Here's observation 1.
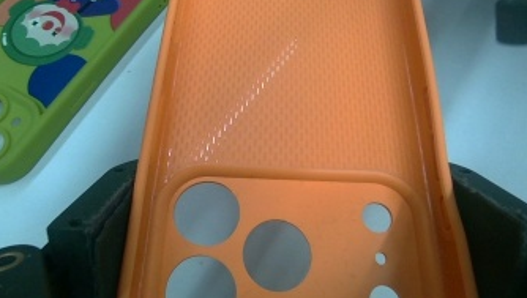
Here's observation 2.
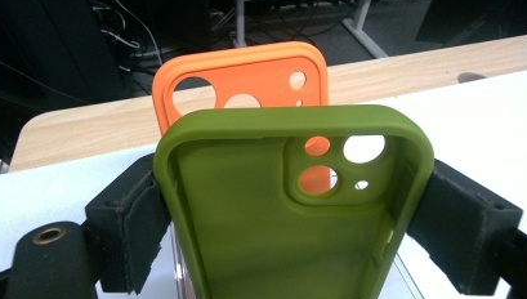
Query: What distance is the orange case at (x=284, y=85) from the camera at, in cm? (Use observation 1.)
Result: Looks like 9.0 centimeters.
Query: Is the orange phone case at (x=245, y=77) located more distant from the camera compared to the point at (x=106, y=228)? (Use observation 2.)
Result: Yes.
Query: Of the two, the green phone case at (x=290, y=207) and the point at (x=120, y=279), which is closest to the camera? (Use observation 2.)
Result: The point at (x=120, y=279) is closer.
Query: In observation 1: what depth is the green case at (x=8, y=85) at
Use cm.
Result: Depth: 15.9 centimeters.
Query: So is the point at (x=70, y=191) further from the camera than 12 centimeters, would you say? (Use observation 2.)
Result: Yes.
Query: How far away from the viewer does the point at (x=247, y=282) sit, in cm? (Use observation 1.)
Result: Maybe 7.1 centimeters.
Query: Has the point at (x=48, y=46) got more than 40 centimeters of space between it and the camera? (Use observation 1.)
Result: No.
